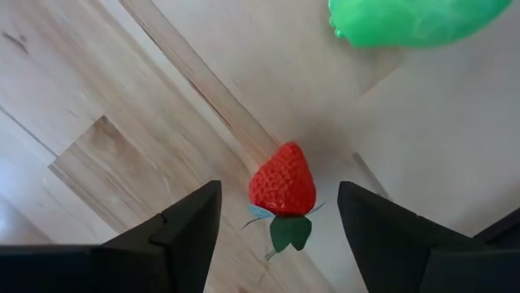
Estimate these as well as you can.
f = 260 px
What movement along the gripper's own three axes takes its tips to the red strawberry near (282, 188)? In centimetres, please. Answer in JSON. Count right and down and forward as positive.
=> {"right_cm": -0.2, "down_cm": -0.1, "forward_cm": 0.3}
